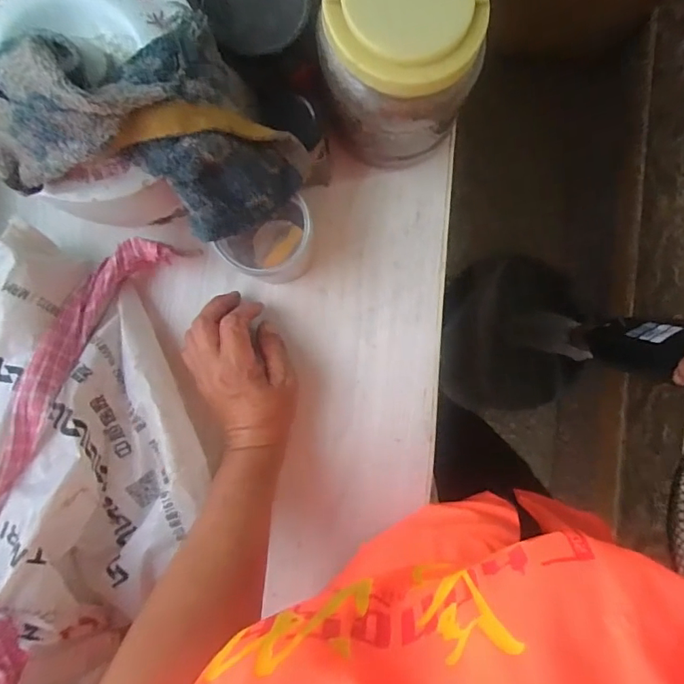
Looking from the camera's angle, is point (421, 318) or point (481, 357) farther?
point (481, 357)

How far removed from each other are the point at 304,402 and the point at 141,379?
5.82 inches

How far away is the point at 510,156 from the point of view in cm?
118.0

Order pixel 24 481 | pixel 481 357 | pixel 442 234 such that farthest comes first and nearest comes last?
pixel 481 357 > pixel 442 234 > pixel 24 481

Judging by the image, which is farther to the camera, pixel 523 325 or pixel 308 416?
pixel 523 325

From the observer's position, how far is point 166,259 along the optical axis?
1.471 feet

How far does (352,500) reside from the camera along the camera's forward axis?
48.2 centimetres

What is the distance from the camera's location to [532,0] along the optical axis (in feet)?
3.240

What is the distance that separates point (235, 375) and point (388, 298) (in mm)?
171

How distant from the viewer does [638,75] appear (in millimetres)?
926

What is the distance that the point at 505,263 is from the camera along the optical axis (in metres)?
1.105

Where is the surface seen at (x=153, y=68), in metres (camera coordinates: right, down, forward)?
(-0.117, -0.174, 0.306)

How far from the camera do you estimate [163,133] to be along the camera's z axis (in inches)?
12.33

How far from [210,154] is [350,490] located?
0.335 meters

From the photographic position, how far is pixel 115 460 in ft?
1.419

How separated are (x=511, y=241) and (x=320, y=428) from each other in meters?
0.981

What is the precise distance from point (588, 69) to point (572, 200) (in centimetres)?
29.4

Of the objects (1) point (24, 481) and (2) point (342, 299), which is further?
(2) point (342, 299)

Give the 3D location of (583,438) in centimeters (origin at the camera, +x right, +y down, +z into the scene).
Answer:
(60.1, 23.9, 110.7)

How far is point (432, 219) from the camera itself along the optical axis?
1.547ft

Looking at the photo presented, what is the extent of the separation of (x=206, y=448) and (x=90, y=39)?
1.132 ft

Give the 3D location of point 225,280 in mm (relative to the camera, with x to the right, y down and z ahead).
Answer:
(-114, -62, 480)

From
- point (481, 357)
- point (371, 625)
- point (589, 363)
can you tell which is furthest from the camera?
point (481, 357)
